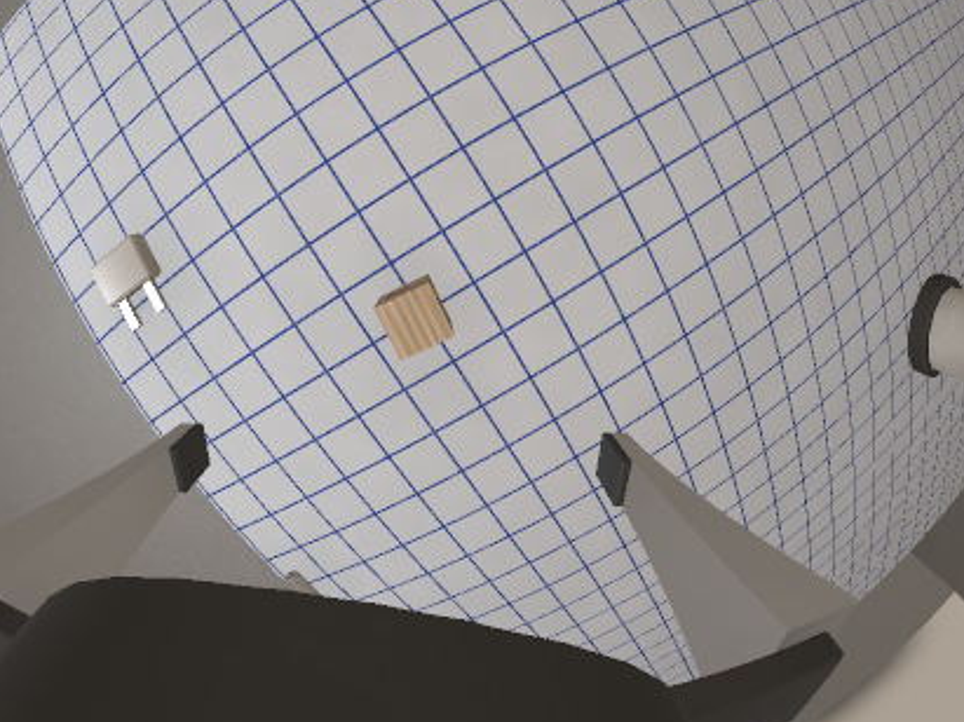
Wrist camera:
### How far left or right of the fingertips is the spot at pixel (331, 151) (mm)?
left 42

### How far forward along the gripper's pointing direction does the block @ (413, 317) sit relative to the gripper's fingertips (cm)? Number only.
9.8

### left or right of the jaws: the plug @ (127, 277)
left

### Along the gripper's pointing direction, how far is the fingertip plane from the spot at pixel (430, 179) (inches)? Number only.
4.9

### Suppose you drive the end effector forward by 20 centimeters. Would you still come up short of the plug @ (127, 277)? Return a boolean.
False

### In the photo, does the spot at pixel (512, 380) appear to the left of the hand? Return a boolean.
False

